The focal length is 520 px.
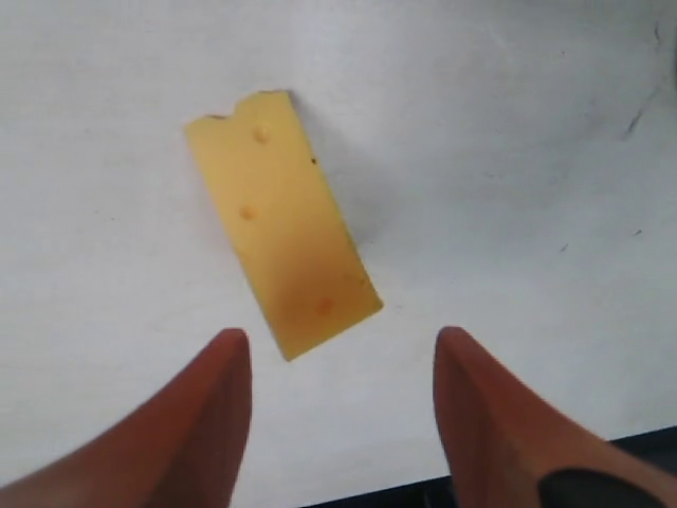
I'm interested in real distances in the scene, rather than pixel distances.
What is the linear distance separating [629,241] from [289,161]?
17.8 centimetres

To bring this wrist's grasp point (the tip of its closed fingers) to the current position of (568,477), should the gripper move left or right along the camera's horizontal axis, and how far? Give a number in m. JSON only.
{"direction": "right", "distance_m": 0.026}

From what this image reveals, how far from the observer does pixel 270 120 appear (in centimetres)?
14.5

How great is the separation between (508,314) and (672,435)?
0.618 feet

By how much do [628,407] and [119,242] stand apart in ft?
1.015

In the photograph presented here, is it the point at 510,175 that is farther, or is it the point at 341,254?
the point at 510,175

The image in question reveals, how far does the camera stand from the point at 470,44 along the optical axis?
0.539 feet

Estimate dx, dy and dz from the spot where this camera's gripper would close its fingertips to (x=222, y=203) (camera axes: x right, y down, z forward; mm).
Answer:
(-32, -39, 20)

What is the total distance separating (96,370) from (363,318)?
10.5cm

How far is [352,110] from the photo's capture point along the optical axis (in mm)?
164

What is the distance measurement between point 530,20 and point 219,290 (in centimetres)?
13.6

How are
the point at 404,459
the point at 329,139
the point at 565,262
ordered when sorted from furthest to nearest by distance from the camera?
1. the point at 404,459
2. the point at 565,262
3. the point at 329,139

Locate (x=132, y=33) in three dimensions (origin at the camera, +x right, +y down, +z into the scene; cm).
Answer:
(-5.2, -5.0, 13.4)

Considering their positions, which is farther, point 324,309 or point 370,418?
point 370,418

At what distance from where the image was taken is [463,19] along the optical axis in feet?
0.523

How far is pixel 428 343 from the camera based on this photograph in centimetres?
23.4

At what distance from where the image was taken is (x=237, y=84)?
148 mm

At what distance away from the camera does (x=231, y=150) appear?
142 millimetres

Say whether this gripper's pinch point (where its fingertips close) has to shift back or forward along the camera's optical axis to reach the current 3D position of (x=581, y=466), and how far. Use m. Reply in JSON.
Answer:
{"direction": "back", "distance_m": 0.053}

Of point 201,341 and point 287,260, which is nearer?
point 287,260

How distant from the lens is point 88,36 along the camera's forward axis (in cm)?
13.1

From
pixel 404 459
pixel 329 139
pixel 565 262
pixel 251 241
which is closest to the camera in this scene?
pixel 251 241

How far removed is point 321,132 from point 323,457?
16.7 cm

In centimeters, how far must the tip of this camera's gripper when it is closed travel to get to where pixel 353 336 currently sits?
9.8

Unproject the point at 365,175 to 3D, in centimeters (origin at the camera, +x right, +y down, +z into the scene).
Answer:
(1.0, -1.9, 17.8)

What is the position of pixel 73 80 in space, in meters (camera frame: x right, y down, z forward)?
(-0.068, -0.038, 0.135)

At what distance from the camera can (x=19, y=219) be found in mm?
150
